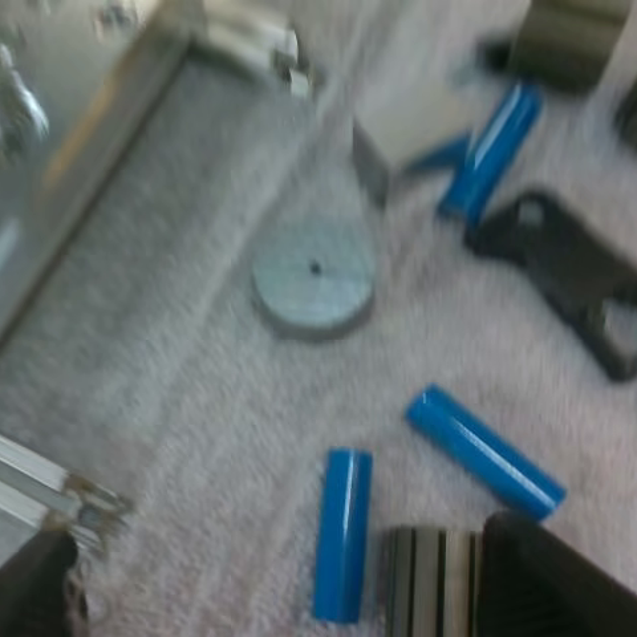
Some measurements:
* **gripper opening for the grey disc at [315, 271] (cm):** 4.8
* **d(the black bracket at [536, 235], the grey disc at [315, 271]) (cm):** 9.5
